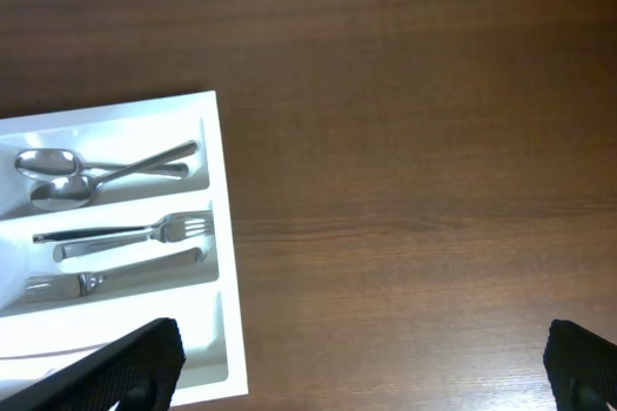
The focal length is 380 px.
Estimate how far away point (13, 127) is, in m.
0.423
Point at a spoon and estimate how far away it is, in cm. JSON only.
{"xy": [66, 193], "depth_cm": 44.5}
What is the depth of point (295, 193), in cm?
47.6
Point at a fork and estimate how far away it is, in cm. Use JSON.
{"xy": [173, 229], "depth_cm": 45.2}
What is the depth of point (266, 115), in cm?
49.4
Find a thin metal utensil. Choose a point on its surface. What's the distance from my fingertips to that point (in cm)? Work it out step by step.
Where the fingertips would meet: pixel (358, 338), depth ≈ 9.5 cm
Thin metal utensil: pixel (55, 287), depth ≈ 43.9 cm
Forward = object depth − fingertip depth = 43.9 − 9.5 = 34.4 cm
Right of the fingertips ≈ -35.3 cm
Down from the fingertips ≈ 6.9 cm
Distance = √(forward² + right² + down²) = √(34.4² + (-35.3)² + 6.9²) = 49.8 cm
